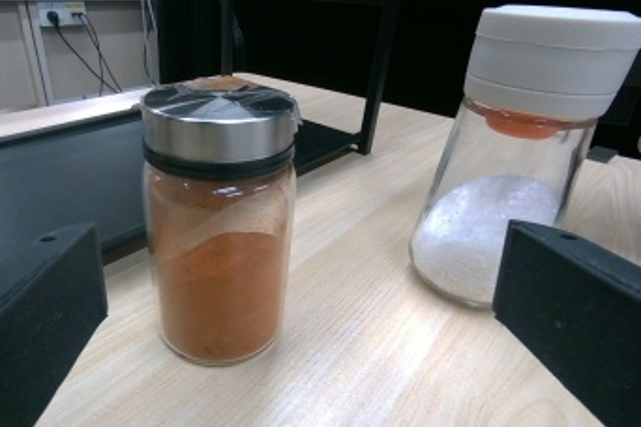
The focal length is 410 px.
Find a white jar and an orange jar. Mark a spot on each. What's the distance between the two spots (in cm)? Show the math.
White jar: pixel (514, 158), depth ≈ 17.2 cm
Orange jar: pixel (220, 233), depth ≈ 14.9 cm
Difference across the image ≈ 12.6 cm
Depth difference = 17.2 - 14.9 = 2.3 cm
Distance = √(difference across the image² + depth difference²) = √(12.6² + 2.3²) = 12.8 cm
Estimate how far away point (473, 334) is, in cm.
19.9
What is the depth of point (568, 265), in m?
0.075
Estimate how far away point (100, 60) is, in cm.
163.3
